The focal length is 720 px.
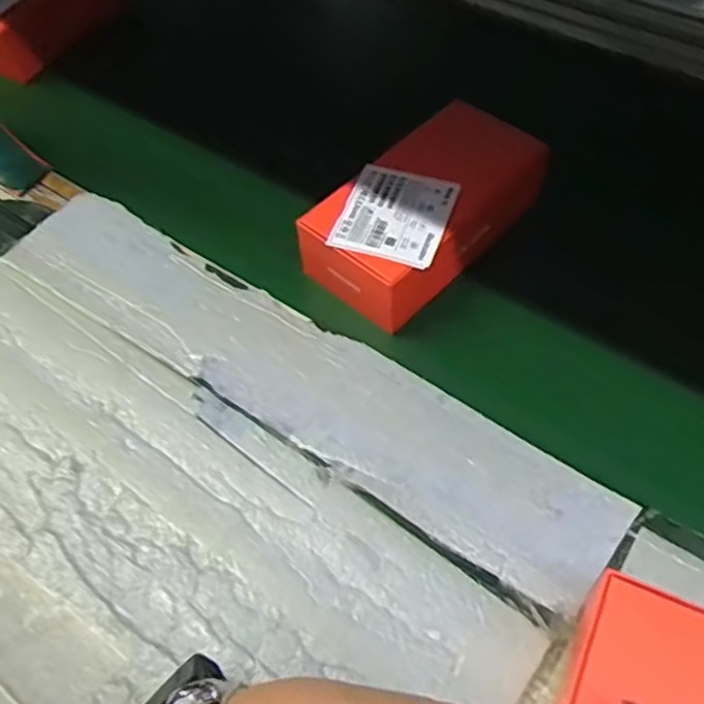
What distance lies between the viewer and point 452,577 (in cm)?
40.3

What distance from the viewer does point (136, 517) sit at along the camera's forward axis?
17.22 inches

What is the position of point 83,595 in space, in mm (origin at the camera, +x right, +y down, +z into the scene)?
(-155, 140, 413)

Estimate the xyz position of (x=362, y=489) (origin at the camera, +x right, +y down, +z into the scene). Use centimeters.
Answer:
(0.7, 8.4, 44.1)

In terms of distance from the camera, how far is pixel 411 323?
0.52 metres

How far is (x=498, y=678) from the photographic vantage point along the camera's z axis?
1.231 feet

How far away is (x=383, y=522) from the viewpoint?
42.8 cm

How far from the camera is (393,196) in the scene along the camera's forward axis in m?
0.51

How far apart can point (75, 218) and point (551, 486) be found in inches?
16.25

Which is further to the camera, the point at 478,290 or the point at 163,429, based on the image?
the point at 478,290

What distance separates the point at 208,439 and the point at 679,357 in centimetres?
61.4

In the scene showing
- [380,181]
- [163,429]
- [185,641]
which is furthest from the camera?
[380,181]

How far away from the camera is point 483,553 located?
411 mm

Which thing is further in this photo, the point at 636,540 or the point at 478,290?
the point at 478,290

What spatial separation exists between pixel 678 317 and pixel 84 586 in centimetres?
69.7

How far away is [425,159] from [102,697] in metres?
0.40

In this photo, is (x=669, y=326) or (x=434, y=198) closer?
(x=434, y=198)

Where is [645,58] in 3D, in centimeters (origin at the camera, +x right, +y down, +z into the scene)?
(28.0, -28.0, 68.4)

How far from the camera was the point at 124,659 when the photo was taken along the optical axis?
39.4 cm

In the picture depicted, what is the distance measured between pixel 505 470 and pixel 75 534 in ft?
0.86

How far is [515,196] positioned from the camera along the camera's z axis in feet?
1.77

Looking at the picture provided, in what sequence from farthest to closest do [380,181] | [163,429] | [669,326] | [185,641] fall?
[669,326]
[380,181]
[163,429]
[185,641]

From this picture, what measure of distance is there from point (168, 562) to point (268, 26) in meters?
0.68
